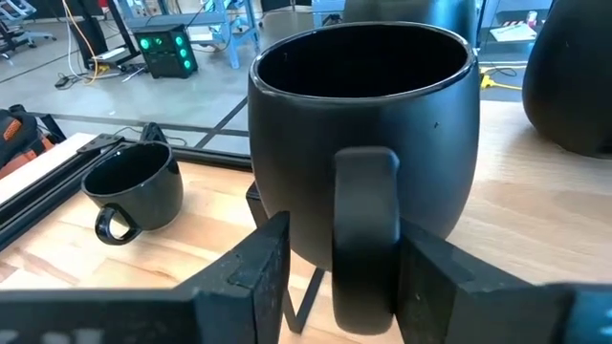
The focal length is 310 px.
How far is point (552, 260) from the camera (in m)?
0.158
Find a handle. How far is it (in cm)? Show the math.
Pixel: (366, 210)
Edges: (332, 238), (398, 241)
Size in pixels = √((398 − 332)² + (241 − 238)²) = 66 px
Real size ≈ 1.8 cm
Depth = focal length × real size / size in pixels = 310 × 1.8 / 66 = 8.5 cm
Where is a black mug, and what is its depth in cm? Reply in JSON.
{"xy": [147, 186], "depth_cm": 36.7}
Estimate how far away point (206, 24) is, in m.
3.412
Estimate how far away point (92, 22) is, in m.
3.493
